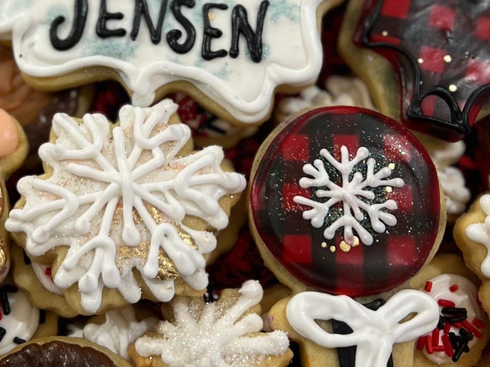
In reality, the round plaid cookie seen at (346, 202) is 2.1 inches wide.
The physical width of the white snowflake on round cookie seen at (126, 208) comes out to 2.4 inches.
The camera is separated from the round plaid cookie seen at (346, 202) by 16.1 inches.
